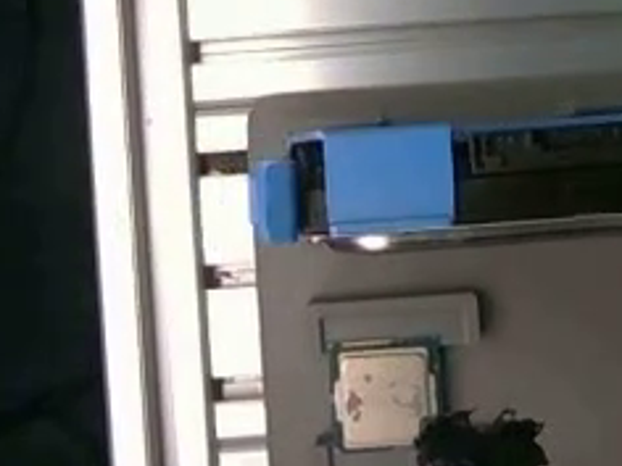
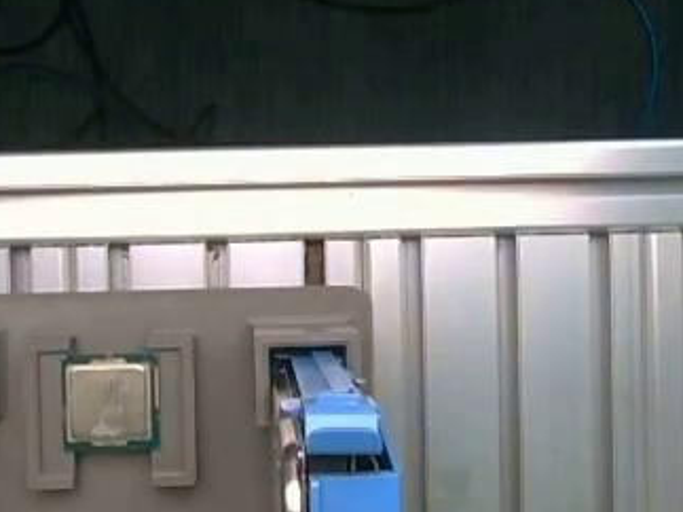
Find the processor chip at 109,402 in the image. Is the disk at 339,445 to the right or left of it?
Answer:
right
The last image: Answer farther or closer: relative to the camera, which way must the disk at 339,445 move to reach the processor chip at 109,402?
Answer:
farther
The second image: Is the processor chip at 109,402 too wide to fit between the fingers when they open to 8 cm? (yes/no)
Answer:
no
